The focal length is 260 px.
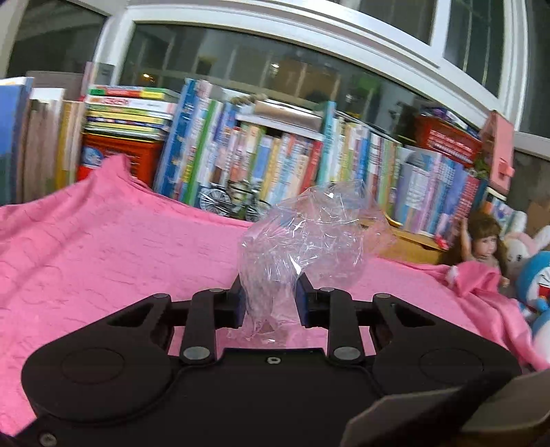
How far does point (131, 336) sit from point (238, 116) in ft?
1.79

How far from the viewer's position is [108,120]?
1.575ft

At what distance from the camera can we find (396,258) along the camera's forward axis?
629mm

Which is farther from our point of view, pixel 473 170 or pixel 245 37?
pixel 245 37

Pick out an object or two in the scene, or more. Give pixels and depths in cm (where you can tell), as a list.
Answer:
- window (275, 68)
- pink blanket (103, 248): 33.1 cm
- crumpled clear plastic wrapper (302, 241)

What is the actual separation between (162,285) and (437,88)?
2.976ft

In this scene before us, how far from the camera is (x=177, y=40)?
27.23 inches

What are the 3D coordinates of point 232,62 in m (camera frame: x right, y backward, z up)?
(-0.137, -0.734, 0.510)

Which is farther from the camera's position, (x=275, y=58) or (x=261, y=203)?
(x=275, y=58)

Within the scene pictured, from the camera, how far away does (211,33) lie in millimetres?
683

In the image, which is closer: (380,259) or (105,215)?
(105,215)

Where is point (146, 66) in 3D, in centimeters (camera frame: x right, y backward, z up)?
(-46.1, -73.2, 54.4)

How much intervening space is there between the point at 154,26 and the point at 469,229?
3.786 feet

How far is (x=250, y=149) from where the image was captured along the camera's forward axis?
578mm

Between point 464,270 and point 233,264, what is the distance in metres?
0.55

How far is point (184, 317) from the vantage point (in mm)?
89

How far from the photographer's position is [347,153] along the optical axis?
60.7 cm

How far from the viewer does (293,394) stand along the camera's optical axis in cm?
4.6
